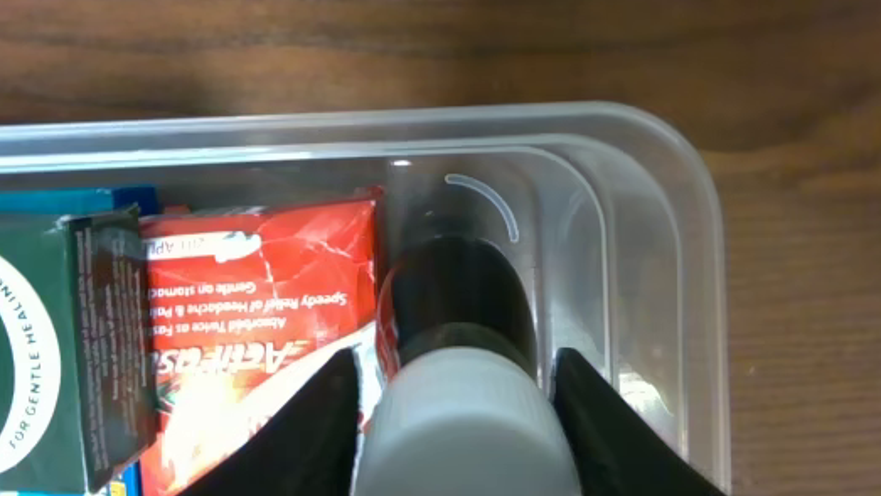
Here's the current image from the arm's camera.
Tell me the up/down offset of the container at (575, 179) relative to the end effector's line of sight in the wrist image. 0.1 centimetres up.
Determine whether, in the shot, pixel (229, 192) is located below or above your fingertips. Above.
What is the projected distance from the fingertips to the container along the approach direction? Approximately 9.1 centimetres.
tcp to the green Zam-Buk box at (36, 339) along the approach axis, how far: Approximately 2.2 centimetres.
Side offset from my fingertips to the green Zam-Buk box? 9.3 centimetres left.
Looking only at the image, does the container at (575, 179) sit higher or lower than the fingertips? Higher.
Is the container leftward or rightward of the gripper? Right.
